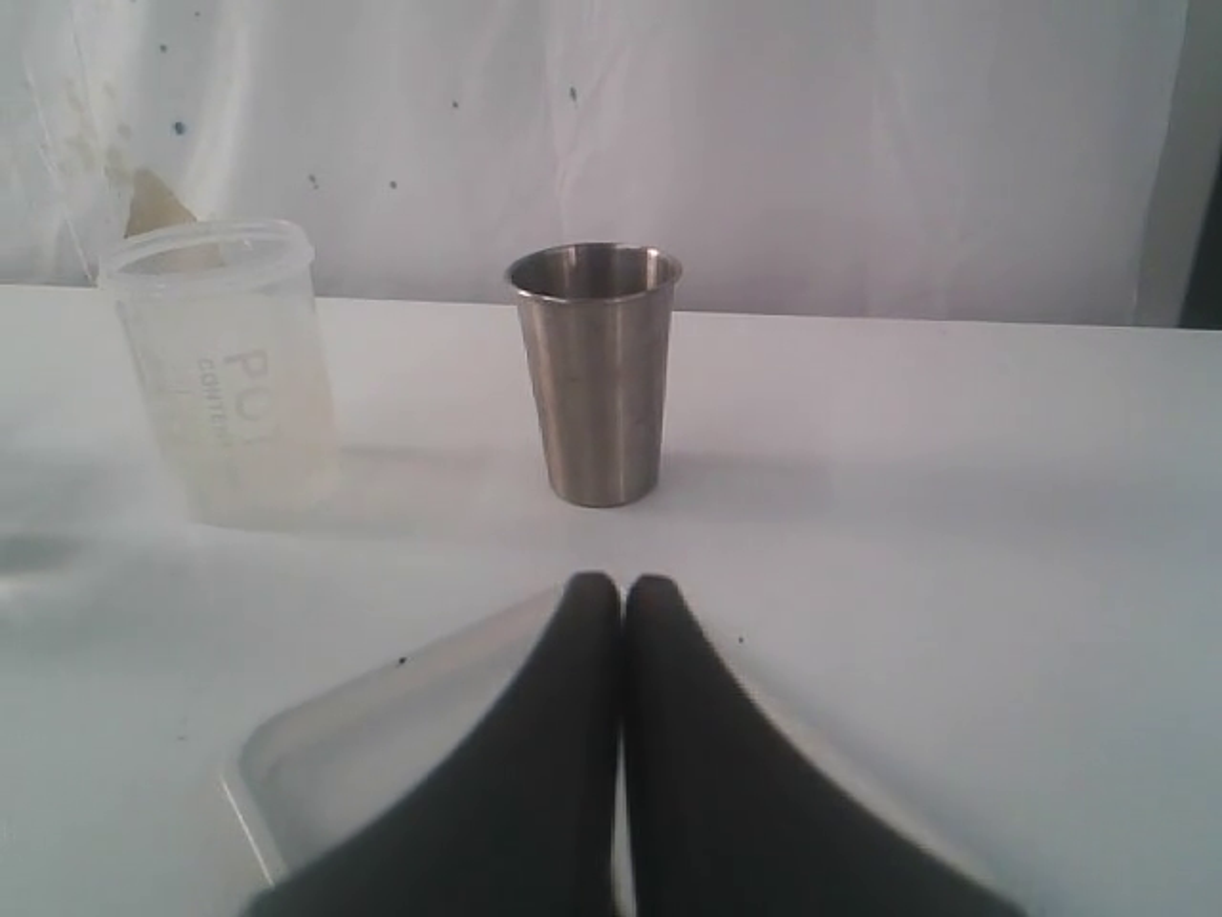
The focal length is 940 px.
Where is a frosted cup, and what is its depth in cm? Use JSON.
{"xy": [220, 373], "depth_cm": 45.9}
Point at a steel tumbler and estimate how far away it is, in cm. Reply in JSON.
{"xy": [594, 373], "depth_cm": 45.4}
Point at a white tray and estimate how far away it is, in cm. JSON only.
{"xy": [384, 734], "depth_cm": 36.4}
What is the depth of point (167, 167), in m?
0.82
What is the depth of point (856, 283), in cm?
76.1
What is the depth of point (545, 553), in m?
0.47
